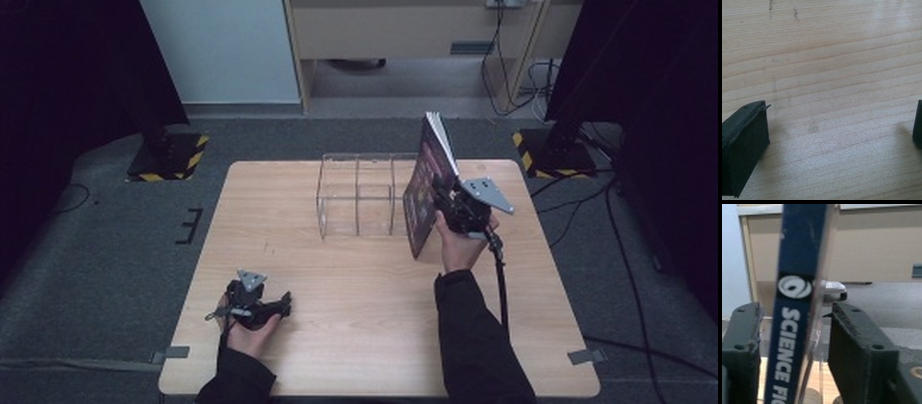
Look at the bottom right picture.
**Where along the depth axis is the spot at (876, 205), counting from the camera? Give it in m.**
About 1.302 m.

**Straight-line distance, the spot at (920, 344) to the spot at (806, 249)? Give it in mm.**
About 1591 mm apart.

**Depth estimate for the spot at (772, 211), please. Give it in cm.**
The depth is 135.3 cm.

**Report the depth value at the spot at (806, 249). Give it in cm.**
Somewhere near 6.0 cm.

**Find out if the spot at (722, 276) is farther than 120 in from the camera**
No

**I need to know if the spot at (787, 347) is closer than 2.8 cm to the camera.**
No

